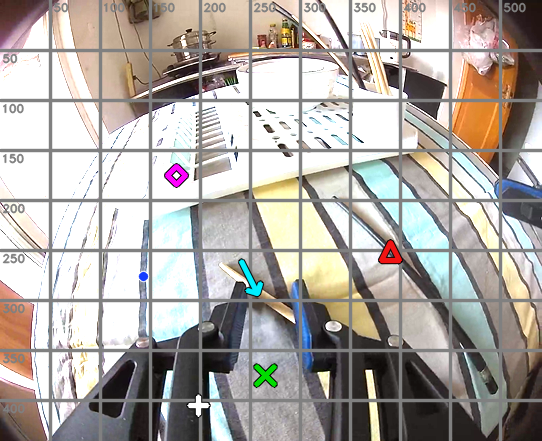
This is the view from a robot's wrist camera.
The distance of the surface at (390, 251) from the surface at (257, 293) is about 3.9 inches.
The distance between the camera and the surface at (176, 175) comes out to 6.8 inches.
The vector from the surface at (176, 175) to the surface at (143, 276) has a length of 3.7 inches.
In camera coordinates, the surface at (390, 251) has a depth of 5.3 inches.
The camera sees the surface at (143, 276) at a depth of 5.7 inches.
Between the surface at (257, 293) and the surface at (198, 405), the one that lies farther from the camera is the surface at (257, 293).
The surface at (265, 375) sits 3.9 inches from the camera.
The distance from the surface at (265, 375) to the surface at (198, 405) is 2.7 inches.
